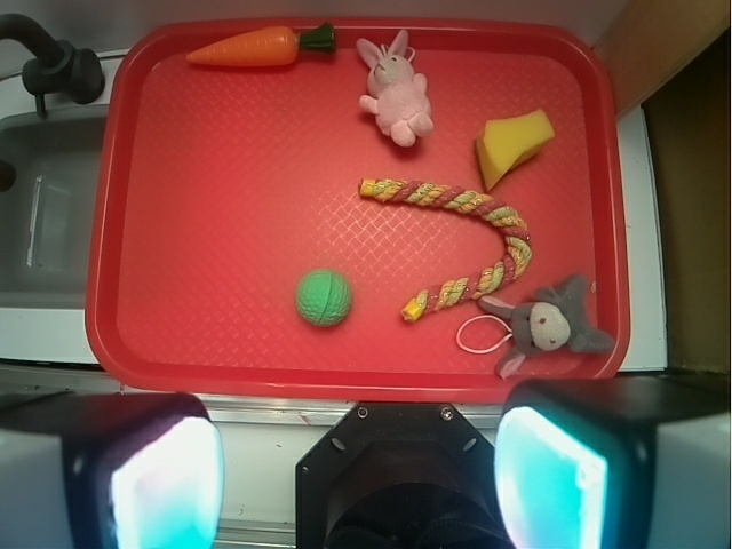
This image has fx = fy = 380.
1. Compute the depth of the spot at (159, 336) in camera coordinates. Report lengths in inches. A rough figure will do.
11
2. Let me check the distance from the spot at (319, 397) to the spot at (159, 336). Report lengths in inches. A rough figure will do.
5
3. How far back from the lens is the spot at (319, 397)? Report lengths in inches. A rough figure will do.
11
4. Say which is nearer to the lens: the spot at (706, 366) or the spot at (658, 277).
spot at (706, 366)
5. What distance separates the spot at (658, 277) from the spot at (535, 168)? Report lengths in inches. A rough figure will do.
5
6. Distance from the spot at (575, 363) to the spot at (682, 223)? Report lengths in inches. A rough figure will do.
5
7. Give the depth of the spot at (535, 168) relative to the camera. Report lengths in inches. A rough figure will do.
12
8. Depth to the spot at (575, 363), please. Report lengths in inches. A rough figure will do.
11
